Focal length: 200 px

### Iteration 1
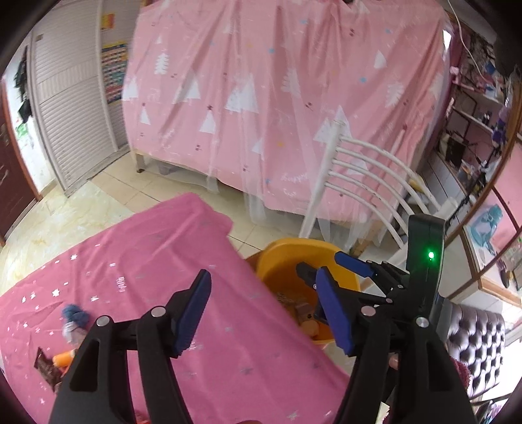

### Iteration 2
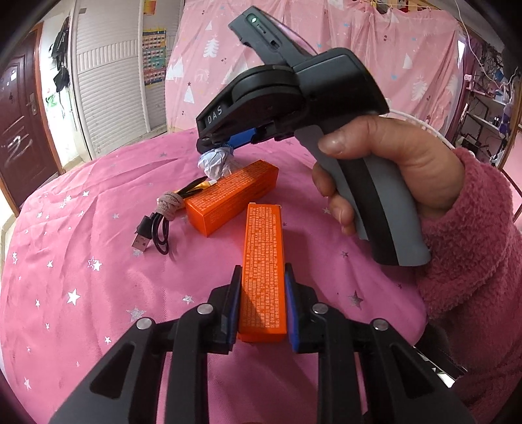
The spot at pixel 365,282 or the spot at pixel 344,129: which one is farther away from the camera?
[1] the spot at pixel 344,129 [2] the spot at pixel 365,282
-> 2
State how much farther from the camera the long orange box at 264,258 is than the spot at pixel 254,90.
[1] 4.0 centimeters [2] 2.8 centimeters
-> 2
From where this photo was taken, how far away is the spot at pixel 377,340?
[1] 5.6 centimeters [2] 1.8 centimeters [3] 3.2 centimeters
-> 1
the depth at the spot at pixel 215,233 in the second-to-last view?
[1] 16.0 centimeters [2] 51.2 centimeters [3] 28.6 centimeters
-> 3
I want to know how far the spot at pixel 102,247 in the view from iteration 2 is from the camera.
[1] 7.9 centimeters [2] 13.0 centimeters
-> 2
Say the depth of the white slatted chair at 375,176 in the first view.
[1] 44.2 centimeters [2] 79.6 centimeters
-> 1
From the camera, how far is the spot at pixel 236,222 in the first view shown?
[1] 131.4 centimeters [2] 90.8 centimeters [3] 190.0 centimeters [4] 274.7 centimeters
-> 1
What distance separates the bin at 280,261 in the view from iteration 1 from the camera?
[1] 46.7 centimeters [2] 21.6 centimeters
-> 1
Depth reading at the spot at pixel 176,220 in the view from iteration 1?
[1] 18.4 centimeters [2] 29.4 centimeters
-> 2
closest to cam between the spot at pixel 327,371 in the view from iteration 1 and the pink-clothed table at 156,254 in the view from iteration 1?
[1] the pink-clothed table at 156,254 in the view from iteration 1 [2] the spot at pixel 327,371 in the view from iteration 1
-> 2
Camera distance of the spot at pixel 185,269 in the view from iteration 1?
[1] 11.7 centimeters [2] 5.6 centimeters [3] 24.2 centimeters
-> 3
